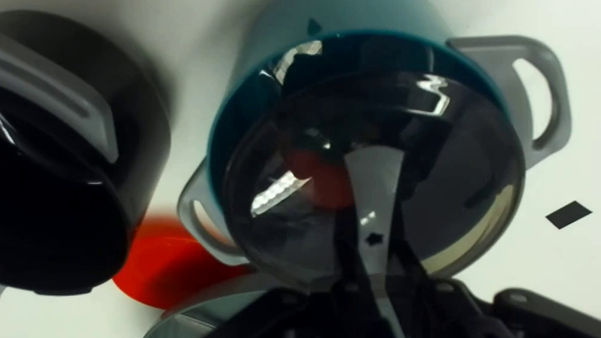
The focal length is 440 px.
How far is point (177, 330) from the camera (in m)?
0.346
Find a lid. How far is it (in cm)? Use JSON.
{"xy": [383, 147], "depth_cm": 14.5}
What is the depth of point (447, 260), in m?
0.181
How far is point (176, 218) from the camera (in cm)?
29.6
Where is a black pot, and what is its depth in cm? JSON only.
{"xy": [39, 126], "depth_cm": 14.9}
